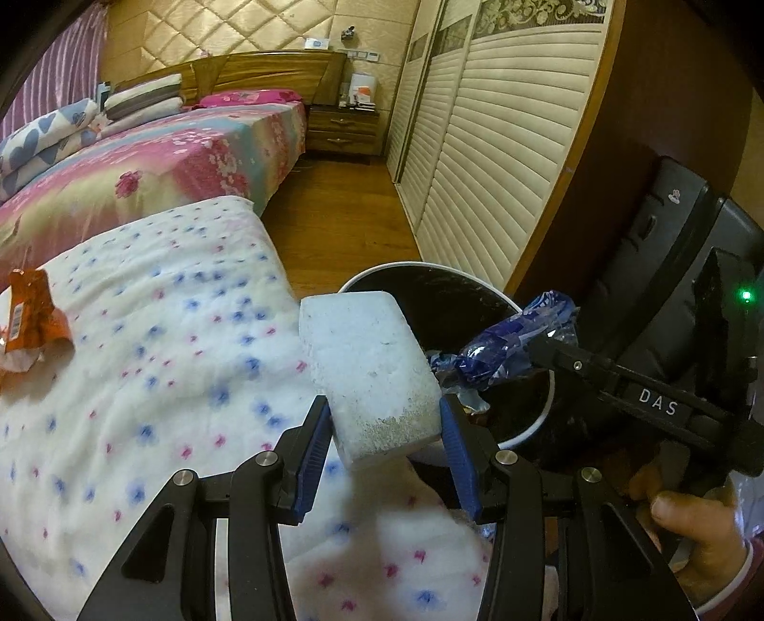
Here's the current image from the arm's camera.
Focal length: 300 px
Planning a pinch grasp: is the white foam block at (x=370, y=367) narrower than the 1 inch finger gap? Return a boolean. false
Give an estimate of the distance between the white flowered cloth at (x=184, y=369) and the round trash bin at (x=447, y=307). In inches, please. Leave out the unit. 10.1
